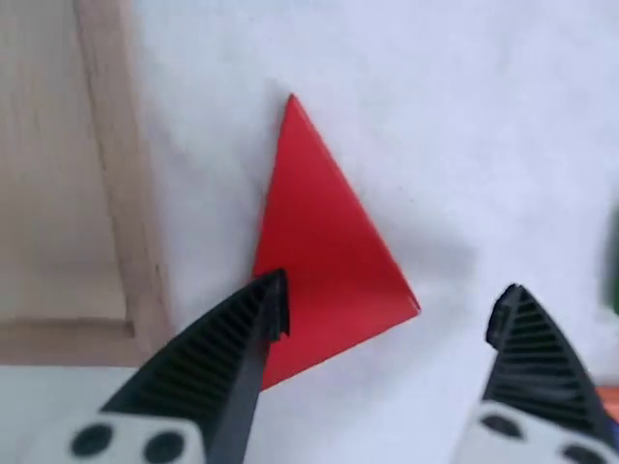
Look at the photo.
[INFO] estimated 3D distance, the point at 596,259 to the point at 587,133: 3.8 cm
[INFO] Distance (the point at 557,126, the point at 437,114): 3.3 cm
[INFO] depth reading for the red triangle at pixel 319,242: 13.6 cm
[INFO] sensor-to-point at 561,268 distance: 13.5 cm
